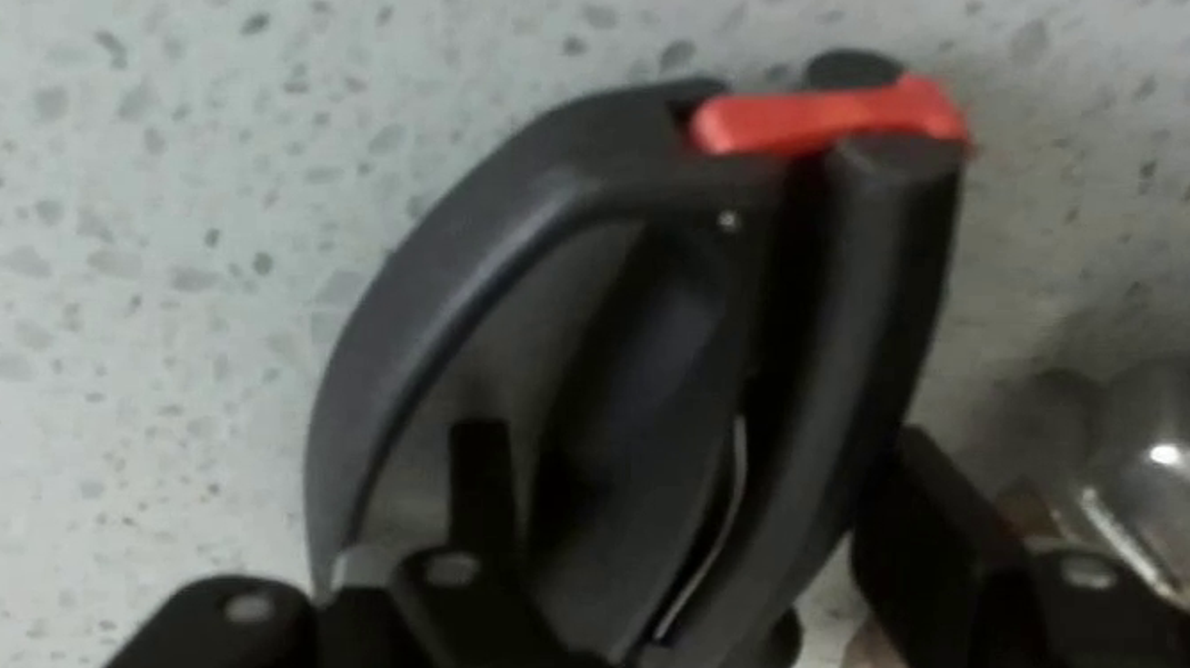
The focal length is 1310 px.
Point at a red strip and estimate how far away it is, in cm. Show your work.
Position in the image: (747, 123)
Opposite edges: (689, 128), (957, 107)
Apparent size = sqrt((957 - 689)^2 + (128 - 107)^2) = 269 px
Physical size: about 2.8 cm
Distance from the camera = focal length * physical size / apparent size = 1310 * 2.8 / 269 = 13.6 cm
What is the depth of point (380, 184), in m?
0.14
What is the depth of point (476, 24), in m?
0.13
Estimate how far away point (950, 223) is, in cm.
13.0
